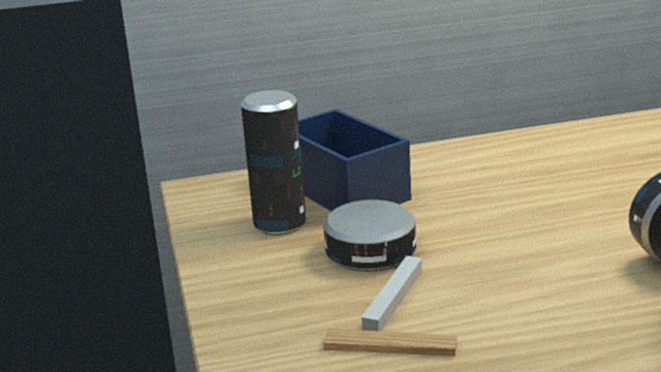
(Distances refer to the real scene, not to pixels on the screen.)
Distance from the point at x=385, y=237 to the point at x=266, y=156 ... 14 cm
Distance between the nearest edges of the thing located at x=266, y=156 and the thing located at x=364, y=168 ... 3 cm
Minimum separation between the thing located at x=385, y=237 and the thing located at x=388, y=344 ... 10 cm
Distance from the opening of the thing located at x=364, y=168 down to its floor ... 6 cm
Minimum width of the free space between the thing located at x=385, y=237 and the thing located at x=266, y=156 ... 4 cm
